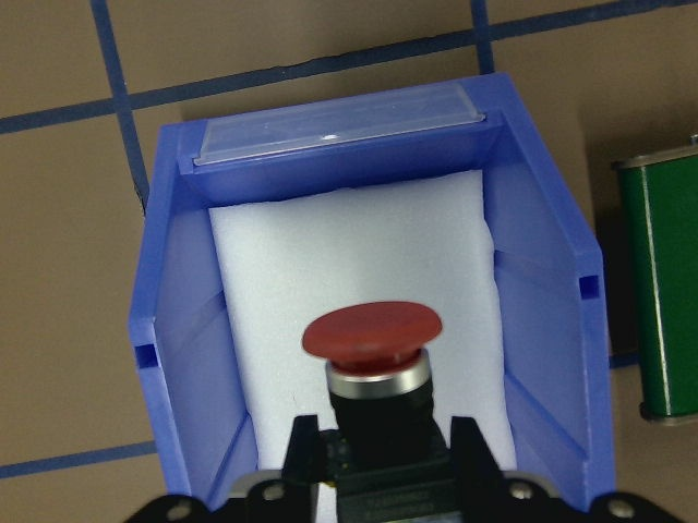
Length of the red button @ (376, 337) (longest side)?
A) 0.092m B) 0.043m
B
